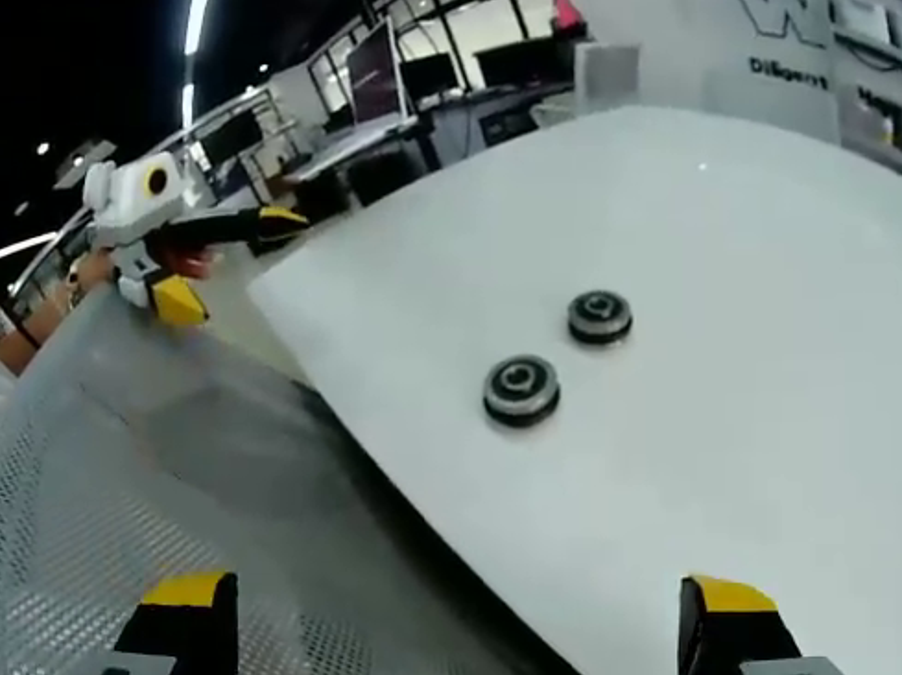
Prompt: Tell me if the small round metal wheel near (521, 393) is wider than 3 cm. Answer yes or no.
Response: Yes

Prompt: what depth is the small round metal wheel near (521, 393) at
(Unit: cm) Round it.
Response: 21

